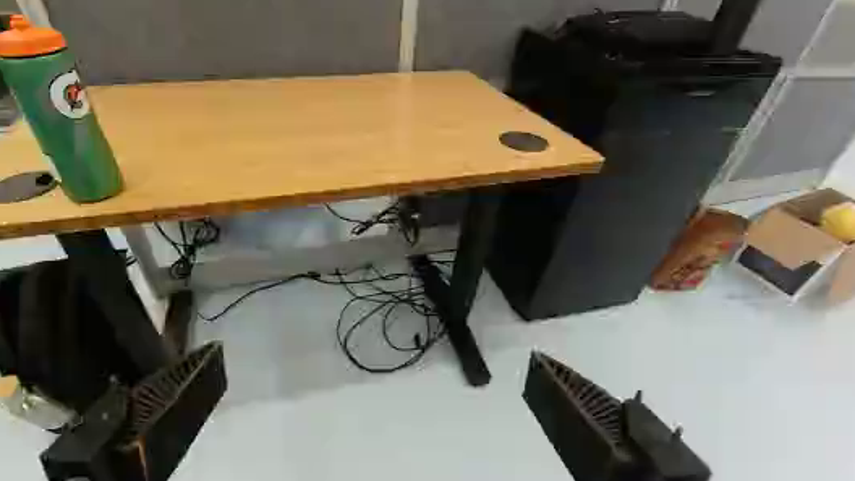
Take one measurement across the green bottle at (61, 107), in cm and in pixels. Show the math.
Real span ≈ 7.0 cm
Endpoints: (29, 125), (86, 94)
Span in pixels = √((86 − 29)² + (125 − 94)²) = 65 px
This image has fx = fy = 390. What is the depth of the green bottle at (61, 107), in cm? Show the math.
Depth = focal length × real span ÷ span in pixels = 390 × 7.0 ÷ 65 = 42.0 cm
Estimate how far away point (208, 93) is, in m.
0.875
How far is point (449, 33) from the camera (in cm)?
102.6
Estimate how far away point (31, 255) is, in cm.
148.3
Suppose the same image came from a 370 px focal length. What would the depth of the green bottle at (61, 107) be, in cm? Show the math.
Depth = focal length × real span ÷ span in pixels = 370 × 7.0 ÷ 65 = 39.8 cm
